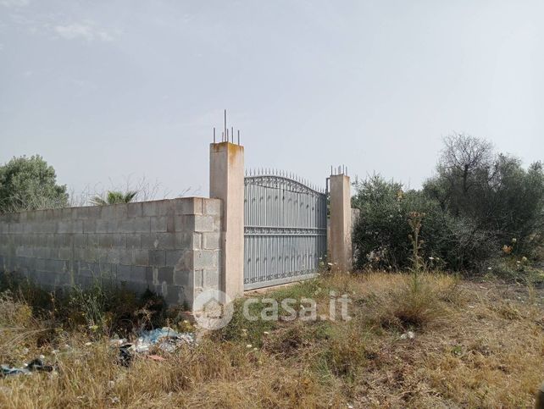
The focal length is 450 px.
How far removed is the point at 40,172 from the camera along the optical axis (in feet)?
69.9

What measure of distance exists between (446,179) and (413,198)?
14.9ft

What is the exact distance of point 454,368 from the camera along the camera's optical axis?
14.2 feet

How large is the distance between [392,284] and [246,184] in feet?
9.12

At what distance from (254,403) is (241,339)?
5.11 feet

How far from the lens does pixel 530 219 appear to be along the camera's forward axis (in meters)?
12.5

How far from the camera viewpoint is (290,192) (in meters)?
8.64

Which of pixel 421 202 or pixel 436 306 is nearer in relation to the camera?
pixel 436 306

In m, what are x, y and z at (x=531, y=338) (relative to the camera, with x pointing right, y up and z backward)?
(2.89, -1.49, -5.05)

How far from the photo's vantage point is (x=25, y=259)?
941 centimetres

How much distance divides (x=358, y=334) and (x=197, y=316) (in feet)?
7.13

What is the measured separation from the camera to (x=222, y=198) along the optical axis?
21.7ft

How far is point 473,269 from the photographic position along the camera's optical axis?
9.63 metres

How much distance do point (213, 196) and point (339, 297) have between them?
2397 millimetres

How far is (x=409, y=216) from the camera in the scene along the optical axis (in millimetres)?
9688

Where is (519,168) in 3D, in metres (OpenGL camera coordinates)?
(7.70, 1.11, -14.12)

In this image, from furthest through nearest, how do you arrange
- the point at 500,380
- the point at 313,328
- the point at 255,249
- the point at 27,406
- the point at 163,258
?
the point at 255,249 → the point at 163,258 → the point at 313,328 → the point at 500,380 → the point at 27,406

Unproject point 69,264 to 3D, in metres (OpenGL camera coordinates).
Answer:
(-3.63, -1.08, -8.13)

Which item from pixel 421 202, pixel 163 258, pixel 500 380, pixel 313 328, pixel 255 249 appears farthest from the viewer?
pixel 421 202

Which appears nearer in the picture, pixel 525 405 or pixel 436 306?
pixel 525 405

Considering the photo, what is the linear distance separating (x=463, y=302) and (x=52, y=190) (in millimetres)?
19204

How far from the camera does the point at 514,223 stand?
39.9 feet

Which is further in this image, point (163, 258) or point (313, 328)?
point (163, 258)
